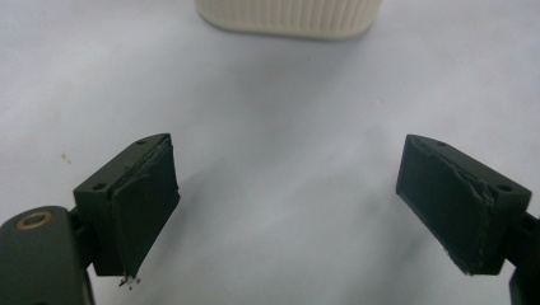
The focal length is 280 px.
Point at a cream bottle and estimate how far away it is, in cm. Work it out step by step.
Location: (291, 15)
Opposite edges: (204, 19), (373, 19)
Apparent span = 373 - 204 = 169 px
Actual span ≈ 8.7 cm
Distance from the camera = focal length × actual span / apparent span = 280 × 8.7 / 169 = 14.4 cm
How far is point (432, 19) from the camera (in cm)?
15.1
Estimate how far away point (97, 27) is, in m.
0.15
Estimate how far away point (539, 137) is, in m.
0.12
